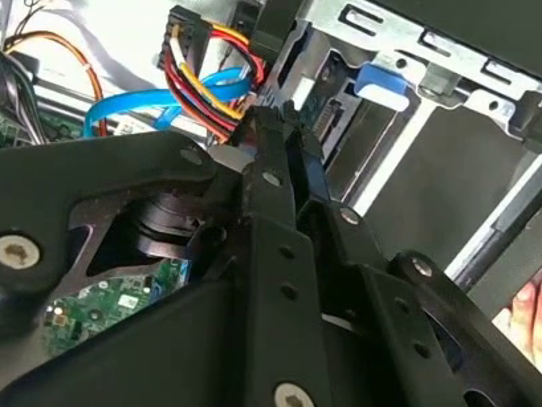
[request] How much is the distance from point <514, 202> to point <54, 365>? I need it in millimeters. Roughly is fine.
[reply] About 164 mm.
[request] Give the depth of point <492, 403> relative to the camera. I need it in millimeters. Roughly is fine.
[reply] About 99 mm.
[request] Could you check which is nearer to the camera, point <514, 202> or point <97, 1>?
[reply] Point <514, 202>.
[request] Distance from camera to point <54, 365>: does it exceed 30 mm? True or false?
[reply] True.
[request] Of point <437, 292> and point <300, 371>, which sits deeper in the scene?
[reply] Point <437, 292>.
